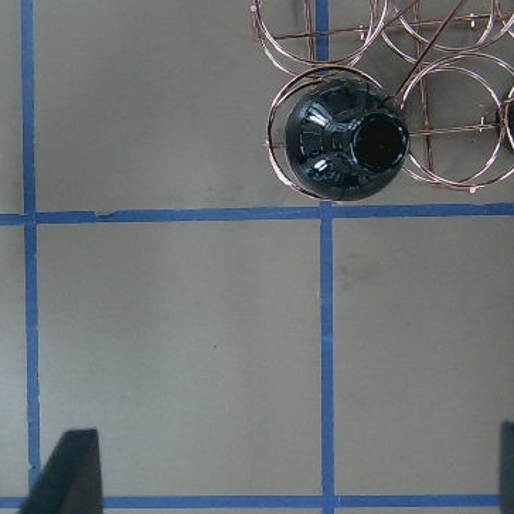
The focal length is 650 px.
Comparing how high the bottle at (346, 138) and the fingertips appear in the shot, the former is higher.
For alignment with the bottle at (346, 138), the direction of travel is right.
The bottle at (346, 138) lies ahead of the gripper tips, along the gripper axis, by 0.14 meters.
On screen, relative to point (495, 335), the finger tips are lower.
